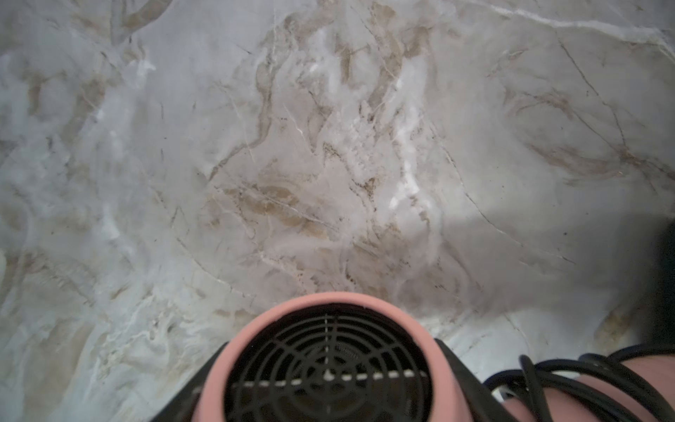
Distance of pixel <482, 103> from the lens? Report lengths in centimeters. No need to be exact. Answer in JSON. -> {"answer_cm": 18}
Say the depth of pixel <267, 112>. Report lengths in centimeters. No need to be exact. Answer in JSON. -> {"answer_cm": 16}
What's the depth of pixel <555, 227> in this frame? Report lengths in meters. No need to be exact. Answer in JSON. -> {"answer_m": 0.18}
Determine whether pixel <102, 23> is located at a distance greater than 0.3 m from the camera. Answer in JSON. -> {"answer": false}
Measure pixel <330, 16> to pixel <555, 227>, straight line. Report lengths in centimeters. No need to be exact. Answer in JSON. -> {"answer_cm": 22}
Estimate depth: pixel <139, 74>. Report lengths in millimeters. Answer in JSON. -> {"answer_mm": 157}
